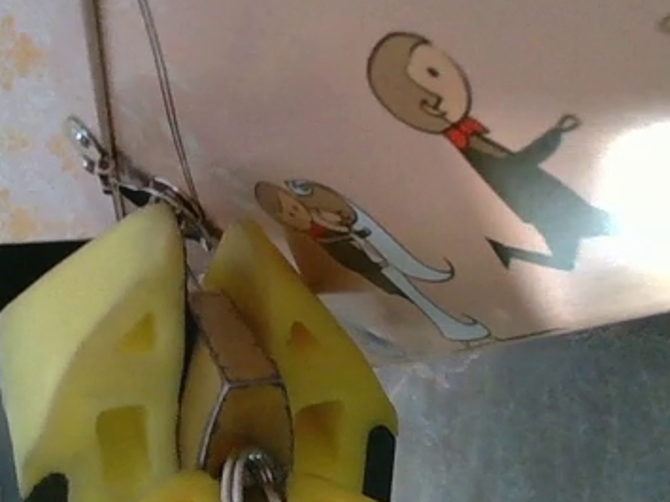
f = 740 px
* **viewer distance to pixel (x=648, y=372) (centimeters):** 24
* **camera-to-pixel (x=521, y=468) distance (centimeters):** 32
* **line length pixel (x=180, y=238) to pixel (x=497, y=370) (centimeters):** 26
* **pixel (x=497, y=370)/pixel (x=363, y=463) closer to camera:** pixel (x=363, y=463)
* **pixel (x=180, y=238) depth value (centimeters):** 10
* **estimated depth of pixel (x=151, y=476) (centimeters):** 10
